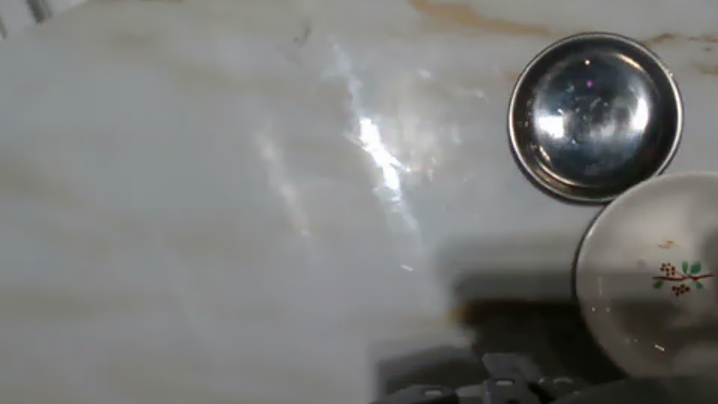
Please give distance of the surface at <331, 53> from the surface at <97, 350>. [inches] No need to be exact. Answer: About 7 in
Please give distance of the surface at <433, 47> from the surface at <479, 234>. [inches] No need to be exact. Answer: About 4 in
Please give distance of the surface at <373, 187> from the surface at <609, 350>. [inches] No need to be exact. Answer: About 5 in
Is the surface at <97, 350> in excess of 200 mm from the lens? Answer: Yes
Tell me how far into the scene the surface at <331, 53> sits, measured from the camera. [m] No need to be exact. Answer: About 0.33 m
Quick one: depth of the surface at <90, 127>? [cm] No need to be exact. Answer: About 34 cm
